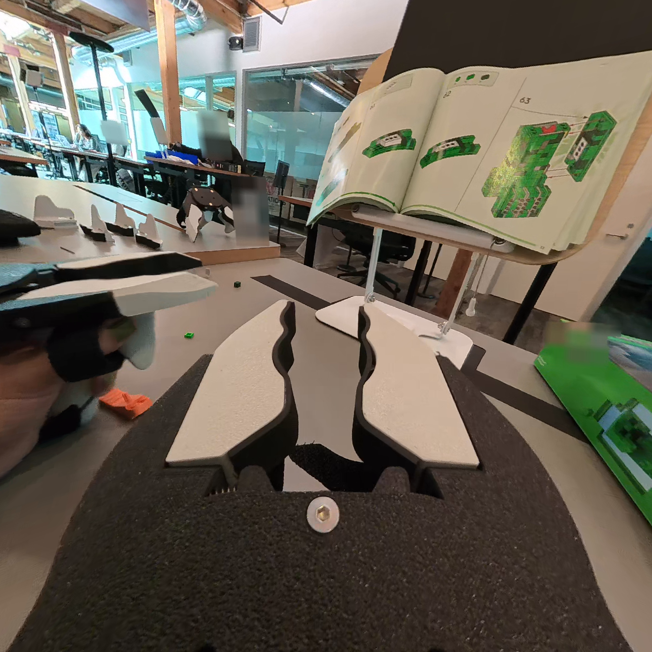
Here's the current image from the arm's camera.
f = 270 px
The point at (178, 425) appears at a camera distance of 6.9 centimetres.
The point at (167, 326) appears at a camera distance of 34.4 centimetres.
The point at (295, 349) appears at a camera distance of 34.4 centimetres.
